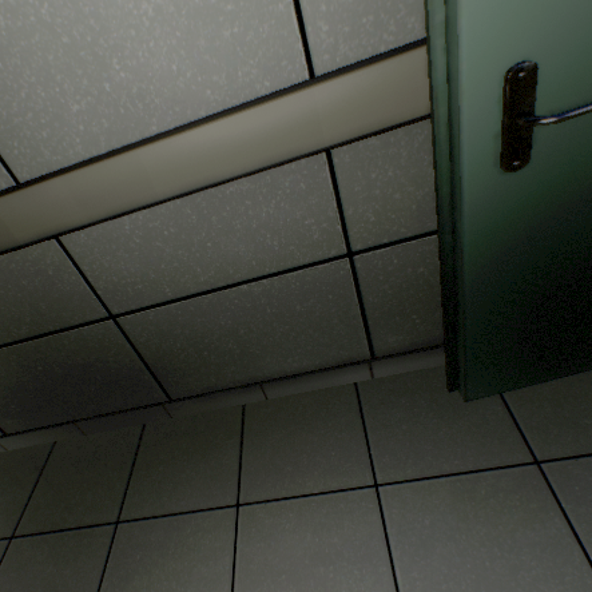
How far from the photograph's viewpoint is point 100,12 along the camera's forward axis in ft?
3.50

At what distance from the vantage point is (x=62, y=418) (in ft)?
6.28

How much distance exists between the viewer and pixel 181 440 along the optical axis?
1.79 metres

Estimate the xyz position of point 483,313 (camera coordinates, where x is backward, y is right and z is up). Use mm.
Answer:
(-1346, 558, -60)

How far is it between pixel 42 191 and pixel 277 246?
0.73m

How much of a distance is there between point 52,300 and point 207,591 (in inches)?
45.3

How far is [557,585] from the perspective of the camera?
1098 mm

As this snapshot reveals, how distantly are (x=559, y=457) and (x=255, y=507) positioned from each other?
1.00 metres

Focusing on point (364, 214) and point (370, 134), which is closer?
point (370, 134)

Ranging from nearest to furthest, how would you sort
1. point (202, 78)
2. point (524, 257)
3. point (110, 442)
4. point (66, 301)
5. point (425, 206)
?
point (202, 78) → point (524, 257) → point (425, 206) → point (66, 301) → point (110, 442)

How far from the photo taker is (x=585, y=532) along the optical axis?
1185 mm

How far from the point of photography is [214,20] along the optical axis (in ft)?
3.59

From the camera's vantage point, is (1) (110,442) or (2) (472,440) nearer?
(2) (472,440)

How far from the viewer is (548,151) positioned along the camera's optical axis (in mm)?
1092

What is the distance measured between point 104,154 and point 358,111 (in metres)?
0.70

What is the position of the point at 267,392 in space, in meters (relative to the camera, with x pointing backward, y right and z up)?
(-1.83, -0.13, -0.43)

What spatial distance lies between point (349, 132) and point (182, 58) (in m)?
0.47

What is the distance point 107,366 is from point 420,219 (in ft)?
4.39

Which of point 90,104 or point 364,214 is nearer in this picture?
point 90,104

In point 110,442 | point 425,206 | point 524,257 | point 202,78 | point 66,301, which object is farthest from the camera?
point 110,442

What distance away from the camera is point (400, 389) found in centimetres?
173

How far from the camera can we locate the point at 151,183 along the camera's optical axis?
125cm

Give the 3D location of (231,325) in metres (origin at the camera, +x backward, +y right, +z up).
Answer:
(-1.63, -0.25, -0.12)
